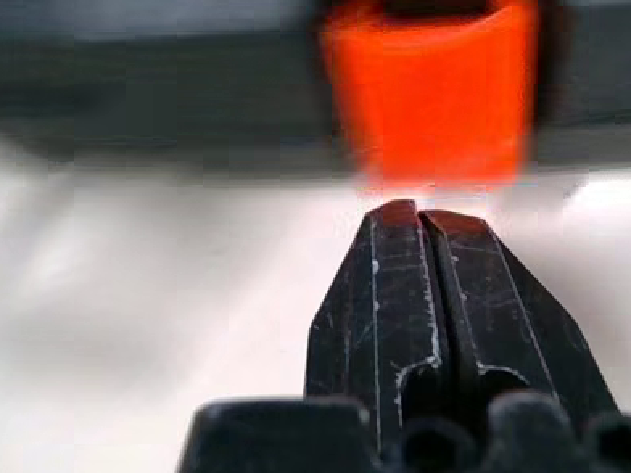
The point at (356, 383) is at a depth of 0.062 m.
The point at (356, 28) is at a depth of 0.086 m.
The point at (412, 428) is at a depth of 0.061 m.
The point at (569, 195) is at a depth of 0.128 m.
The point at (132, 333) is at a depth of 0.132 m.
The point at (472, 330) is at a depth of 0.068 m.
